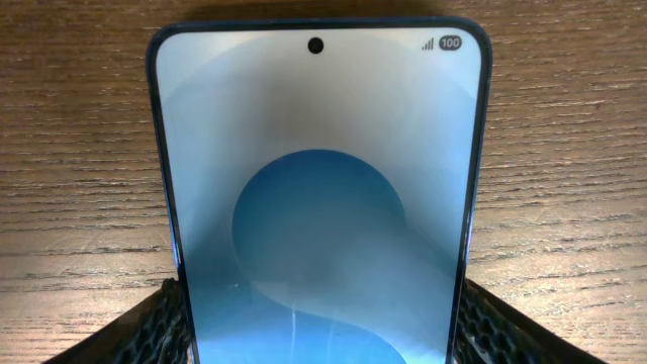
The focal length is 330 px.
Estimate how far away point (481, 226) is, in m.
0.09
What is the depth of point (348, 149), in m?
0.07
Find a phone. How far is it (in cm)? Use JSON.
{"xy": [319, 112], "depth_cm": 6.9}
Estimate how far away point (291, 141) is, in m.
0.07
